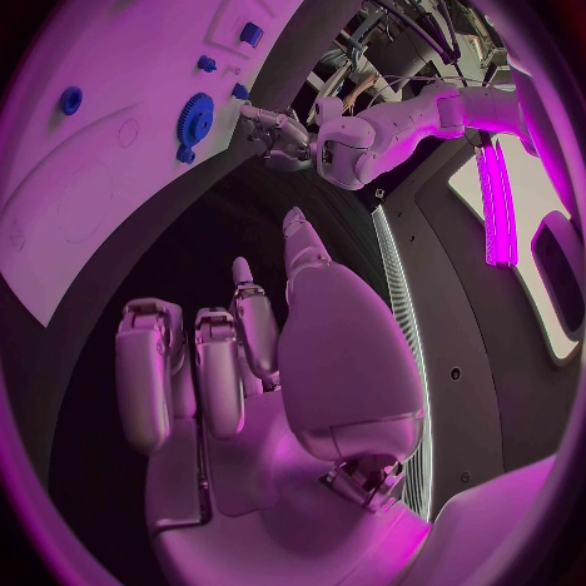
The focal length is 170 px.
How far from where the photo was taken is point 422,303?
4.321 ft

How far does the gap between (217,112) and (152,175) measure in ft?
0.427

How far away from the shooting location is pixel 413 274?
150.4cm

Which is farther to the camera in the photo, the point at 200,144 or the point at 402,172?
the point at 402,172

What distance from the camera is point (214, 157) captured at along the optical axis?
0.294 meters

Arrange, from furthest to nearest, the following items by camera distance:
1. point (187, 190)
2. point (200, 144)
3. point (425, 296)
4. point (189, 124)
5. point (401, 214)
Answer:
1. point (401, 214)
2. point (425, 296)
3. point (187, 190)
4. point (200, 144)
5. point (189, 124)

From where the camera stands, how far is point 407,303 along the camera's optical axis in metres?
1.442

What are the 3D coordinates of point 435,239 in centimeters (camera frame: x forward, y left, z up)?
(140.9, -153.6, 45.4)

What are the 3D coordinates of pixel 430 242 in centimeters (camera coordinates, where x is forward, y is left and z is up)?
(145.1, -149.4, 43.7)

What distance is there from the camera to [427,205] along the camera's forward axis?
1.615m

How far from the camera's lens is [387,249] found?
191.7 centimetres

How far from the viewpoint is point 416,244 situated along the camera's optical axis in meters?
1.592

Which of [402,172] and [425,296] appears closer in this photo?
[425,296]

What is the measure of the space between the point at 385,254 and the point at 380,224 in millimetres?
462

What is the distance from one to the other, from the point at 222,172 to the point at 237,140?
8.1 cm

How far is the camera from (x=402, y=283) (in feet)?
5.168

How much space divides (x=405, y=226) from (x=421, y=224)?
0.231 meters

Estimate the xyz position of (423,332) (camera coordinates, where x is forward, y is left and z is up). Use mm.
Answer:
(1209, -1150, -278)

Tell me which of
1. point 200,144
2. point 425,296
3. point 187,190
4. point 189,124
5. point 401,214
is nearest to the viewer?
point 189,124

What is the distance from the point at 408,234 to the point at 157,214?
7.502 feet

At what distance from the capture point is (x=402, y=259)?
1694 millimetres

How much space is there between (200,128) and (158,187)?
88 mm

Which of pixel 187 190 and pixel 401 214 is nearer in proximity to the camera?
pixel 187 190
